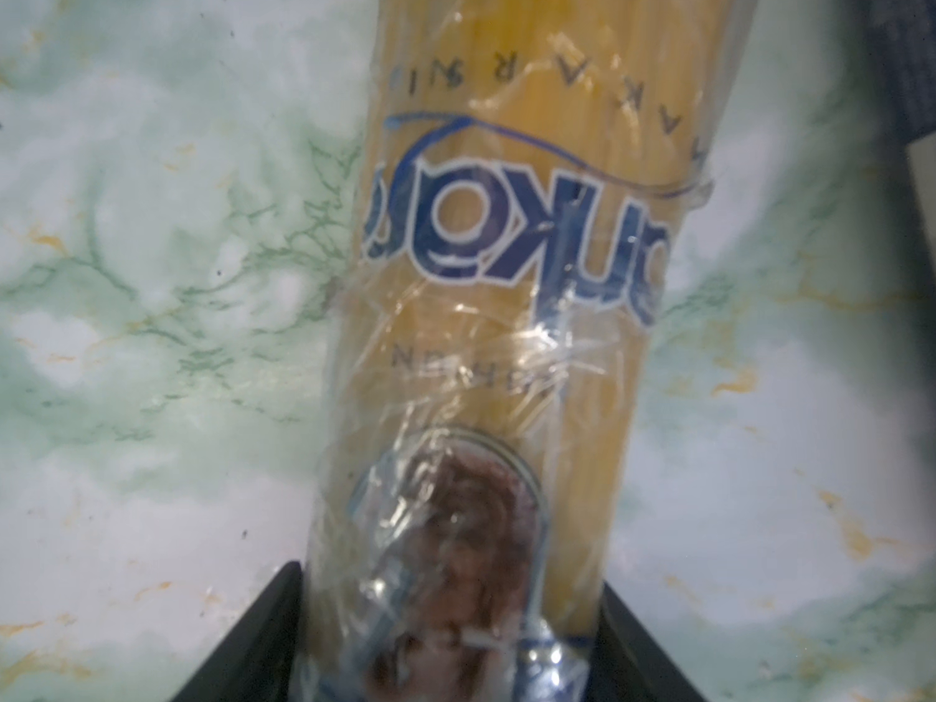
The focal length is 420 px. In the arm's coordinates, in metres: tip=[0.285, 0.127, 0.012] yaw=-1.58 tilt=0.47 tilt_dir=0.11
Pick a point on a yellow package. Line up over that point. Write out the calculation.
Yellow package: at (545, 106)
Where the gripper would land: (423, 577)
Offset right in the picture ≈ 0.019 m
Offset up in the picture ≈ 0.082 m
Picture right, in the arm's axes = (cos(yaw), sin(yaw)) = (cos(-1.58), sin(-1.58)) = (-0.009, -1.000)
Picture up, in the arm's axes = (-sin(yaw), cos(yaw)) = (1.000, -0.009)
Move = offset right * picture right + offset up * picture up = 0.019 * (-0.009, -1.000) + 0.082 * (1.000, -0.009) = (0.082, -0.020) m
New position = tip + move = (0.285, 0.127) + (0.082, -0.020) = (0.367, 0.107) m
Distance to move = sqrt(0.082^2 + (-0.020)^2) = 0.084 m
Lined up before moving (within 0.02 m)? 0.084 >= 0.02, so no
